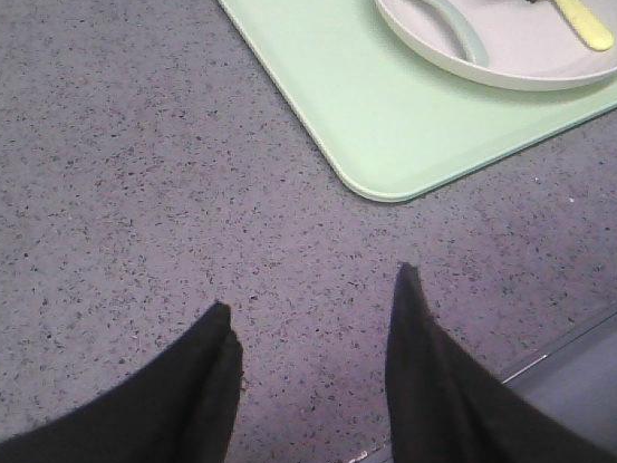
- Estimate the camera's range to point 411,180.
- 34.8cm
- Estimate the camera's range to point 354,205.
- 33.8cm
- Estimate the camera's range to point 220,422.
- 10.3cm
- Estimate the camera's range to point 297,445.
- 26.4cm
